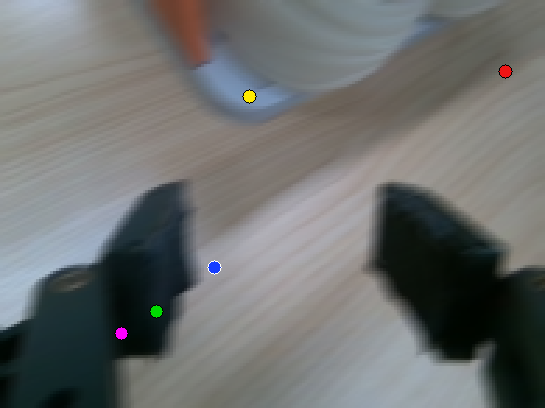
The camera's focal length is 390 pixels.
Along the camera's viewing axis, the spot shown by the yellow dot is seventeen centimetres out.
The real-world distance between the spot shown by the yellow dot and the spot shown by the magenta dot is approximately twelve centimetres.
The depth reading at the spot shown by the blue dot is fifteen centimetres.
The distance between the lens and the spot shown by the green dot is seven centimetres.
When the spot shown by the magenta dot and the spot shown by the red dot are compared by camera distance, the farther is the spot shown by the red dot.
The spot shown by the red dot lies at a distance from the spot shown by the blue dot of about twenty-three centimetres.
